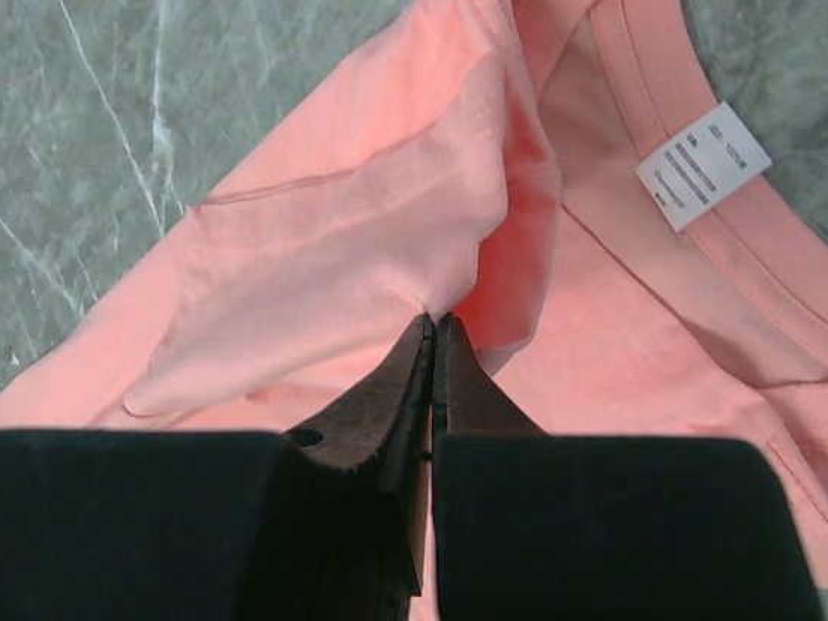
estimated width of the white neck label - 1.0in
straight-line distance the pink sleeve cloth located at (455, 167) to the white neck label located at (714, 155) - 3.2in
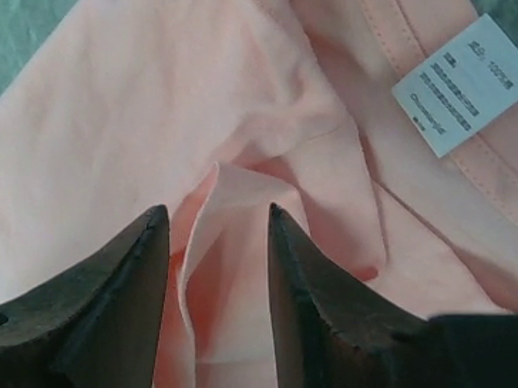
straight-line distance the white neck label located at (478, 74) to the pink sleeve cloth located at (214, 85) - 3.2in
